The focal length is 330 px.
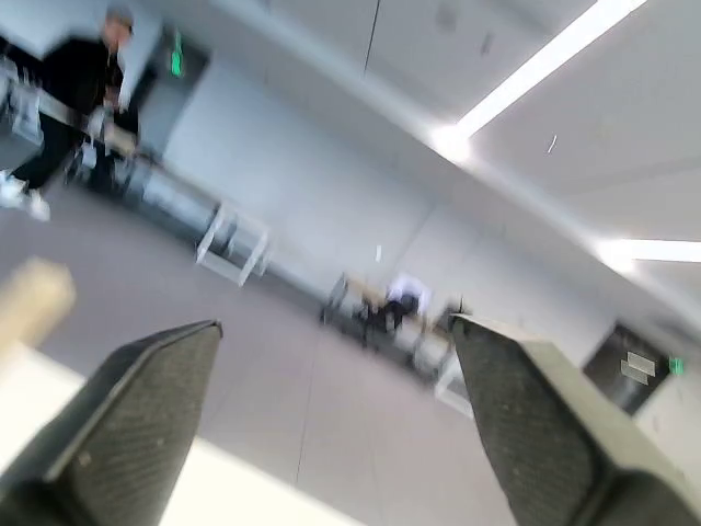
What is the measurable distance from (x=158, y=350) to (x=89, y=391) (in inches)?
0.53

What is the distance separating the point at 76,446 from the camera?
0.050 metres

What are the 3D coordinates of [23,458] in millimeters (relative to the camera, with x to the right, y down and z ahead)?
(-48, 25, 48)

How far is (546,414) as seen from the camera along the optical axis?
0.061m

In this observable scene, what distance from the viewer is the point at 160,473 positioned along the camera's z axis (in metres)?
0.070

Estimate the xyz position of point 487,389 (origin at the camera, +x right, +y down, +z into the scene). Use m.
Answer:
(0.033, 0.024, 0.078)

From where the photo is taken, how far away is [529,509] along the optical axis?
6.3 centimetres

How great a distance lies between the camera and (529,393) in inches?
2.56

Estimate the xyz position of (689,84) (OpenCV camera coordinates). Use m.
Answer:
(1.683, -1.002, 1.574)

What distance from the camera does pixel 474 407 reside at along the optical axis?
85mm

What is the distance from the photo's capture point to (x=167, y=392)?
7.3 cm

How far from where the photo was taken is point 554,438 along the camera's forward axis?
5.9 centimetres

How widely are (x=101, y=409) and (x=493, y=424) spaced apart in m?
0.078

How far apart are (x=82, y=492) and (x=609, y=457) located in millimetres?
79

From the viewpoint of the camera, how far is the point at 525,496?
6.5cm

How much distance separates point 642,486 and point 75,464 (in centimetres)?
8.3
